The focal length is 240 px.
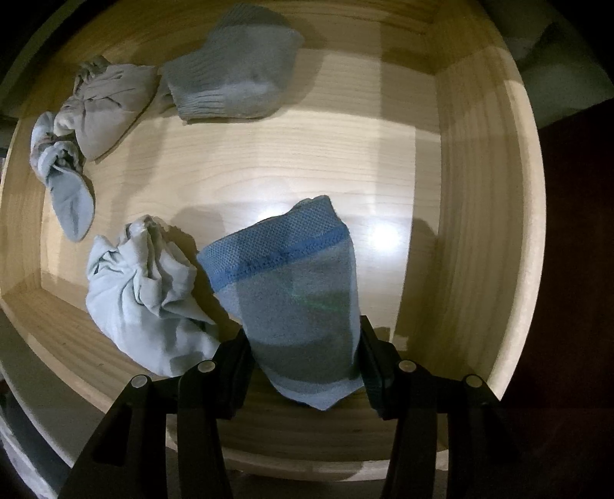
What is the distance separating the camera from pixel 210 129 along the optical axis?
132 millimetres

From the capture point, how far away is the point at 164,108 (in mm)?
131

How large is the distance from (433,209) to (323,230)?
0.086m

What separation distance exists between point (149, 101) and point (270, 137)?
118 millimetres

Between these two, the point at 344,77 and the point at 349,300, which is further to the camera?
the point at 344,77

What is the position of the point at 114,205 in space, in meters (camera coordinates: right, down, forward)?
(-0.157, -0.044, 0.143)

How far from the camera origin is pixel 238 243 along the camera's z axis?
80 mm

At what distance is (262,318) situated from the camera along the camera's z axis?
0.084 metres

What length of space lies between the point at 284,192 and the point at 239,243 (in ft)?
0.208

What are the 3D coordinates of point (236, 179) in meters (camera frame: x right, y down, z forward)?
(-0.042, -0.049, 0.135)

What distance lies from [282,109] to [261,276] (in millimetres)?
111

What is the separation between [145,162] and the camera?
13.8 centimetres

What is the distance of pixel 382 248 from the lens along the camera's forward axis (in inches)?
5.19

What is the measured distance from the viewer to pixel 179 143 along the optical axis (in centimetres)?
13.4

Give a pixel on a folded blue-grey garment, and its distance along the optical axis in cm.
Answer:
(296, 292), 8.2 cm

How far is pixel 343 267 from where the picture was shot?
0.086 m

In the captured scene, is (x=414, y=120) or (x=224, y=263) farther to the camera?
(x=414, y=120)

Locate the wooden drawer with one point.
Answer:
[480, 200]

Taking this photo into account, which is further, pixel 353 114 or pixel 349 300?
pixel 353 114
